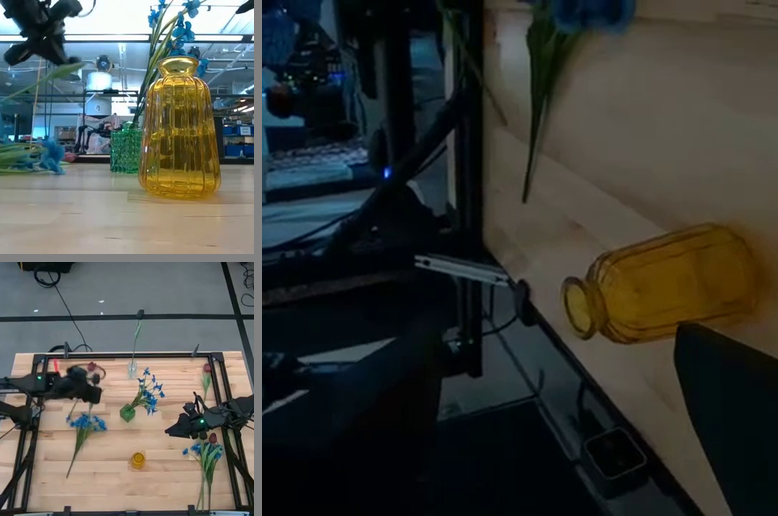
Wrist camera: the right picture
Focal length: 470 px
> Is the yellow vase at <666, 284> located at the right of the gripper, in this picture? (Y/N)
Y
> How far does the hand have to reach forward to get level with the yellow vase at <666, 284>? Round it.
6 inches
